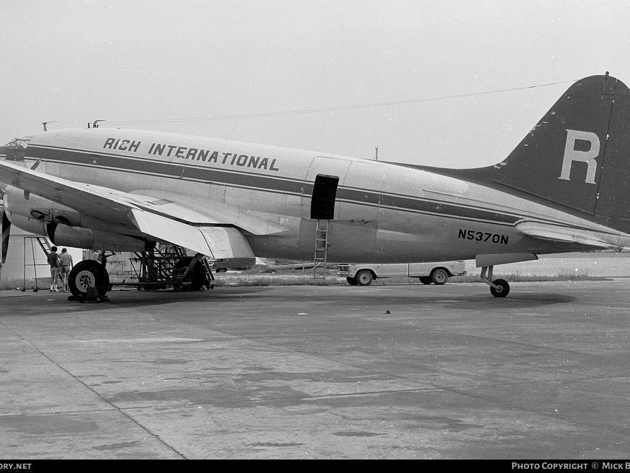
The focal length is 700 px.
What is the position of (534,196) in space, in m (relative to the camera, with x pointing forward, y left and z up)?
(20.61, -6.44, 1.16)

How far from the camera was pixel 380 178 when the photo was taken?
69.8 feet

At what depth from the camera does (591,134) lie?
20417 mm

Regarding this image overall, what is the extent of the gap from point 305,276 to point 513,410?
119ft

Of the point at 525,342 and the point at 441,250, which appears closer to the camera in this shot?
the point at 525,342

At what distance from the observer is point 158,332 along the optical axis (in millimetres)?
13518

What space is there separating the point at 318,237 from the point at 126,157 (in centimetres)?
688

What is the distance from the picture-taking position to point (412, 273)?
3613cm

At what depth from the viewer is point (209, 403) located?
7.28 metres

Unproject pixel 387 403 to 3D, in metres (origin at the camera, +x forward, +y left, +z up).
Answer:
(7.33, -0.76, -1.75)

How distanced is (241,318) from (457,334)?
17.4 ft

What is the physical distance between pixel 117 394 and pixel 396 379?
336 cm

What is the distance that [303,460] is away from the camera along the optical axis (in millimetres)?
5285

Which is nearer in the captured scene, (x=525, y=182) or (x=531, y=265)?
(x=525, y=182)

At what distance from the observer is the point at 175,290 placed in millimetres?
26978

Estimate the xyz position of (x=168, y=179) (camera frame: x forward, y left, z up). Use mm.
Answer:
(22498, 4725, 1835)

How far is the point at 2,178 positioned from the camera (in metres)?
19.6

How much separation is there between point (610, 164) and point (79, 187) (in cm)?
1500

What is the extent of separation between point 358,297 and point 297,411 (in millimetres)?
16929

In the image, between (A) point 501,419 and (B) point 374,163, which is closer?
(A) point 501,419

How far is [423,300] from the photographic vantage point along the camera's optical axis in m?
22.1

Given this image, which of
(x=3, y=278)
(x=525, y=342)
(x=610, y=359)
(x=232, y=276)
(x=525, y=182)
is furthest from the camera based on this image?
(x=232, y=276)

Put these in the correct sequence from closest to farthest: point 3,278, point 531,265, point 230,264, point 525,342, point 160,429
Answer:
point 160,429
point 525,342
point 230,264
point 3,278
point 531,265
